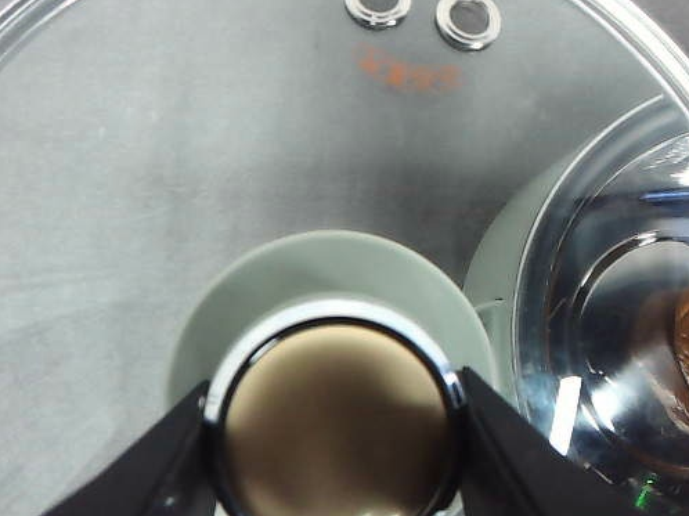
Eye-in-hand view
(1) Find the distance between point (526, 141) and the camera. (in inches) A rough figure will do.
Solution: 17in.
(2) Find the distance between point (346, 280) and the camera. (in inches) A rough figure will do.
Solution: 5in.
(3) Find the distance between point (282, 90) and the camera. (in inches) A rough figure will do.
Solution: 17in.
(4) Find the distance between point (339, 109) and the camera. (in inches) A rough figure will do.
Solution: 17in.
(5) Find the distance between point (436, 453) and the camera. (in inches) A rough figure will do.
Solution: 4in.
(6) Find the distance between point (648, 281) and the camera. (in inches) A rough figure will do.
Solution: 14in.
